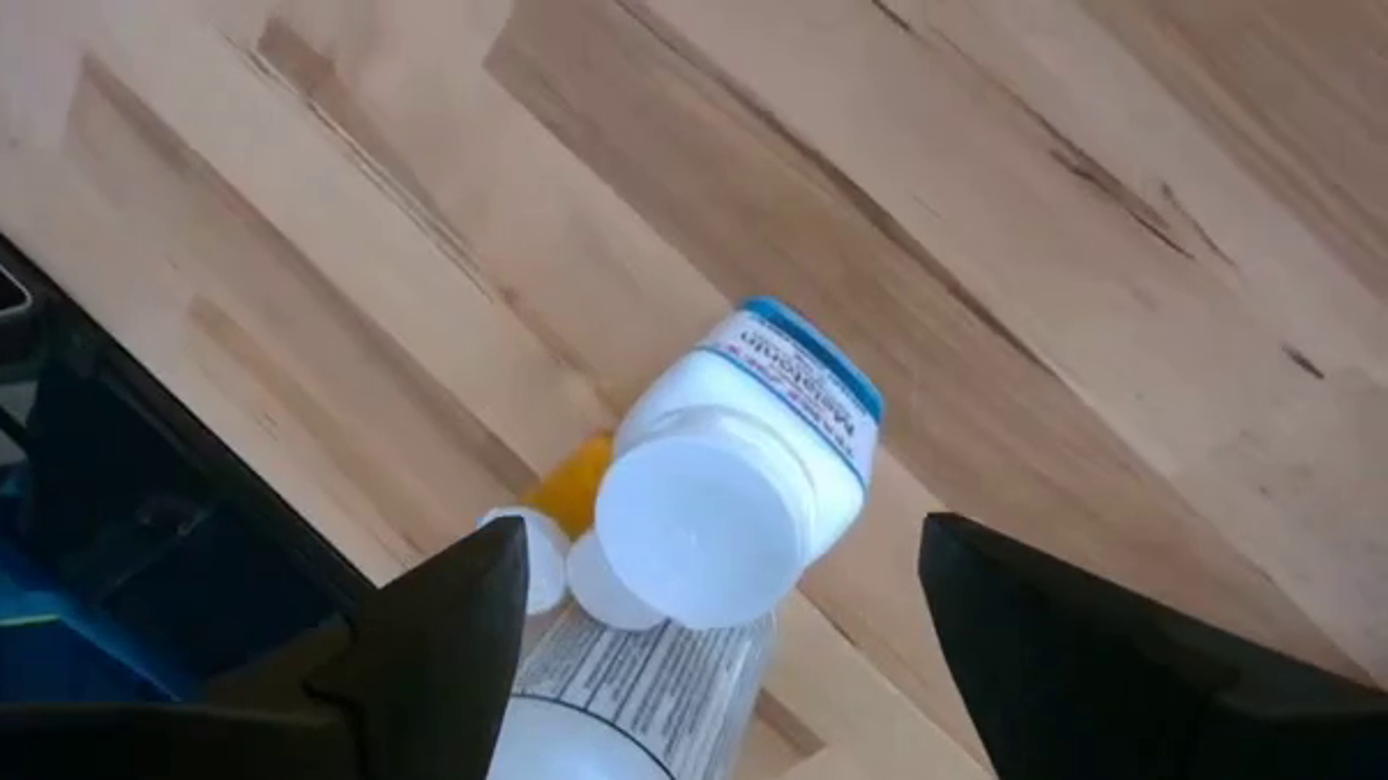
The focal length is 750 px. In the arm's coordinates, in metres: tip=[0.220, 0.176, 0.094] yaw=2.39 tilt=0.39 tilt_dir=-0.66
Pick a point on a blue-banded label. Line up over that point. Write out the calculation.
Blue-banded label: at (796, 379)
Where the gripper would land: (768, 490)
Gap right in the picture ≈ 0.000 m
Gap up in the picture ≈ 0.012 m
Picture right, in the arm's axes = (cos(yaw), sin(yaw)) = (cos(2.39), sin(2.39)) = (-0.731, 0.683)
Picture up, in the arm's axes = (-sin(yaw), cos(yaw)) = (-0.683, -0.731)
Move = gap right * picture right + gap up * picture up = 0.000 * (-0.731, 0.683) + 0.012 * (-0.683, -0.731) = (-0.008, -0.009) m
New position = tip + move = (0.220, 0.176) + (-0.008, -0.009) = (0.212, 0.167) m
Length of the move = sqrt((-0.008)^2 + (-0.009)^2) = 0.012 m
Already lined up (within 0.02 m)? 0.012 < 0.02, so yes
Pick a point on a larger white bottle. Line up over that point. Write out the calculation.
Larger white bottle: at (614, 691)
Where the gripper would land: (768, 490)
Gap right in the picture ≈ -0.031 m
Gap up in the picture ≈ -0.058 m
Picture right, in the arm's axes = (cos(yaw), sin(yaw)) = (cos(2.39), sin(2.39)) = (-0.731, 0.683)
Picture up, in the arm's axes = (-sin(yaw), cos(yaw)) = (-0.683, -0.731)
Move = gap right * picture right + gap up * picture up = -0.031 * (-0.731, 0.683) + (-0.058) * (-0.683, -0.731) = (0.062, 0.021) m
New position = tip + move = (0.220, 0.176) + (0.062, 0.021) = (0.282, 0.197) m
Length of the move = sqrt(0.062^2 + 0.021^2) = 0.065 m
Already lined up (within 0.02 m)? 0.065 >= 0.02, so no
